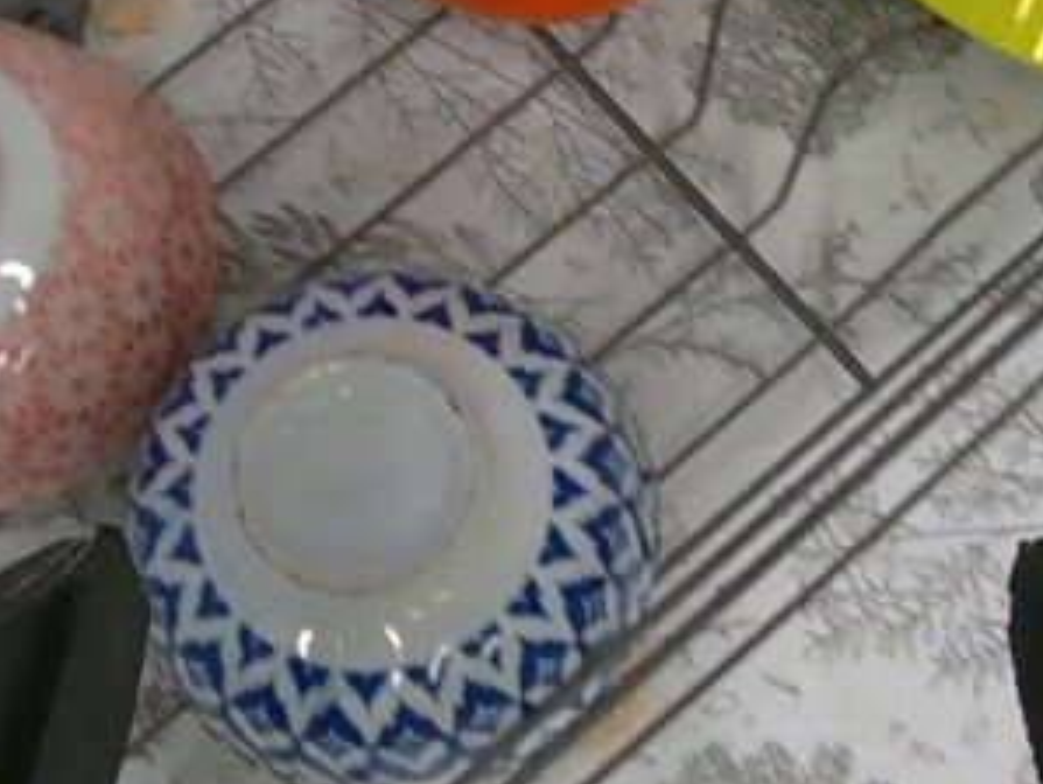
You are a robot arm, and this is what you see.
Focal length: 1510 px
Prompt: Would you say the blue-and-white bowl at x=400, y=509 is wider than 61 mm? Return a boolean.
Response: true

Prompt: Which direction in the image, down or up, should the blue-and-white bowl at x=400, y=509 be moved toward the rack at x=638, y=159?
Response: up

Prompt: The blue-and-white bowl at x=400, y=509 stays where it is. Does the rack at x=638, y=159 need to be moved left or right to reach it?
Response: left

